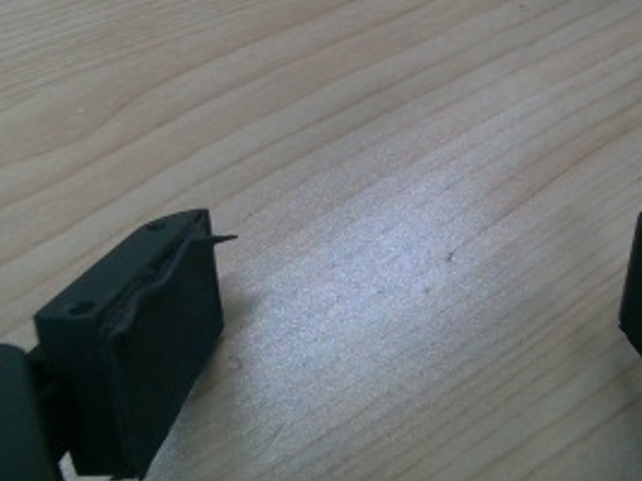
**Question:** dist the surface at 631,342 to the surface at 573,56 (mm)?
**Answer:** ~82 mm

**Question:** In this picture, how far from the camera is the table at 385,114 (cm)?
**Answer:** ~12.9 cm

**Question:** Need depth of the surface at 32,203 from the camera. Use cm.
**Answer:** ~11.9 cm

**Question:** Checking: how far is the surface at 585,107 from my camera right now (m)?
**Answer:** ~0.129 m

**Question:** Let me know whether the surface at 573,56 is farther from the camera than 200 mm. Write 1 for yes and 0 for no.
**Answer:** 0

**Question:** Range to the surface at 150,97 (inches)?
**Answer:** ~5.2 in

